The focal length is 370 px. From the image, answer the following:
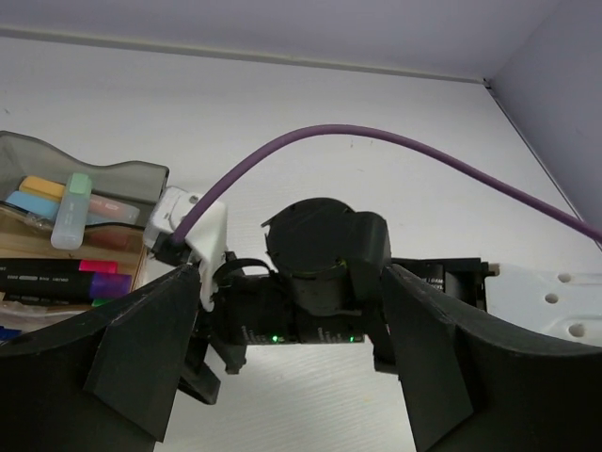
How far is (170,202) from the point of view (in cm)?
23.9

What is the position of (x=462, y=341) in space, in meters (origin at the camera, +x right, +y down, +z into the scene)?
(0.033, 0.023, 0.076)

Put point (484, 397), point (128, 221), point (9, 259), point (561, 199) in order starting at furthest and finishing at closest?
point (561, 199)
point (128, 221)
point (9, 259)
point (484, 397)

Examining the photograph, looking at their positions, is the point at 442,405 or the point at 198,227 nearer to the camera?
the point at 442,405

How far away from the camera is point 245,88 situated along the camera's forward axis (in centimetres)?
58.0

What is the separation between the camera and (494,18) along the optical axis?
0.758 metres

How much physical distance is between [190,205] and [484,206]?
1.816 ft

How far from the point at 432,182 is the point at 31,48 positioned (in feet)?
2.013

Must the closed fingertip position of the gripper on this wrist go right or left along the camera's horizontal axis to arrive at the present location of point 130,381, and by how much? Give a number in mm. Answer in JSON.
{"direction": "left", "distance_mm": 38}

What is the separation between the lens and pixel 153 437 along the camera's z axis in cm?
10.5

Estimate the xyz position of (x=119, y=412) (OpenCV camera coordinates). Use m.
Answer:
(-0.044, 0.043, 0.087)

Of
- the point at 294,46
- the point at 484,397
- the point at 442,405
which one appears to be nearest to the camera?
the point at 484,397

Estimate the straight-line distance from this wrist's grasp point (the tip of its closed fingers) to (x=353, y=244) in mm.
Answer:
68

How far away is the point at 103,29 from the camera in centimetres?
55.3

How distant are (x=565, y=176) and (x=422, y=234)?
1.540 ft

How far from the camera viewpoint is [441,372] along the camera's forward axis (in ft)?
0.282

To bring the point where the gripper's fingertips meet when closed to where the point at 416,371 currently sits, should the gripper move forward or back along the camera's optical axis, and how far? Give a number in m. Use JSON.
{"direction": "back", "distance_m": 0.044}

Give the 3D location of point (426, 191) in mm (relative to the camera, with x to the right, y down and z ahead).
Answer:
(202, -65, 604)

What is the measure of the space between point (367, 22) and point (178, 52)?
34.9 cm

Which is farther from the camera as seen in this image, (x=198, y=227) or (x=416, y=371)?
(x=198, y=227)

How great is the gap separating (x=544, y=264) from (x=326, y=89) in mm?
475

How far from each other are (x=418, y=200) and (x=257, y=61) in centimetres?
35.9

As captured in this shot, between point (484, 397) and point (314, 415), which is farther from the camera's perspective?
point (314, 415)

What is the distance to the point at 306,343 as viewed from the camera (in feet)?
0.914

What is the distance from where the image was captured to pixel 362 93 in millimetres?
676

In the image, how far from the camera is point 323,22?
65.2 centimetres

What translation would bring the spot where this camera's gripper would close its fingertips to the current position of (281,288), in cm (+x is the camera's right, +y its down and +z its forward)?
(-1.0, 2.5, 11.5)
